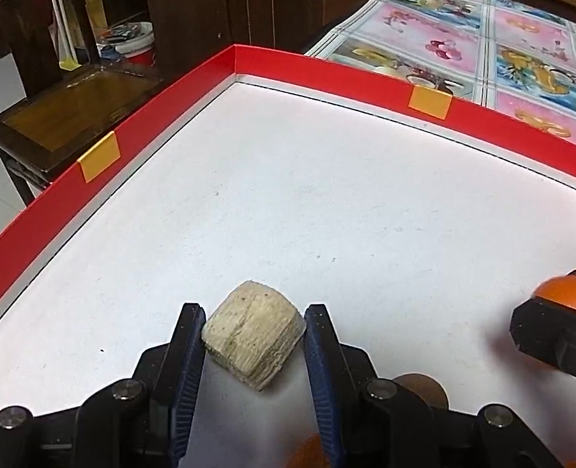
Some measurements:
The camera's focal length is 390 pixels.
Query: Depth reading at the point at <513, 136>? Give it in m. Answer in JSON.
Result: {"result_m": 0.214}
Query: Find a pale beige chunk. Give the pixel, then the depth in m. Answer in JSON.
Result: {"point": [253, 334], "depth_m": 0.106}
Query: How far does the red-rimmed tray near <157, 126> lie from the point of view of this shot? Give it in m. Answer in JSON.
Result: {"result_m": 0.197}
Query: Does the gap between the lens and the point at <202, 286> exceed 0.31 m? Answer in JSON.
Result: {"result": false}
